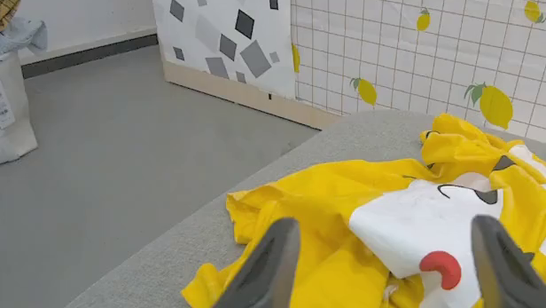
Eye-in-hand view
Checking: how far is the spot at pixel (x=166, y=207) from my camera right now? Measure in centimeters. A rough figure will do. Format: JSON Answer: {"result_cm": 103}
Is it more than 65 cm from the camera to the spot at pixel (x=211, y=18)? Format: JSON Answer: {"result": true}
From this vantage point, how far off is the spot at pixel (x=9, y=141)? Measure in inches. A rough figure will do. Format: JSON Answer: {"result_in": 48}
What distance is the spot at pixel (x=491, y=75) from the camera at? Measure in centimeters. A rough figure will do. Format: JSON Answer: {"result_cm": 90}
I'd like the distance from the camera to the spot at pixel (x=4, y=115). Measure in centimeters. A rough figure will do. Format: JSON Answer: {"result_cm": 119}
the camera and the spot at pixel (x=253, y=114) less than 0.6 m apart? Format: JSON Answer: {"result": false}
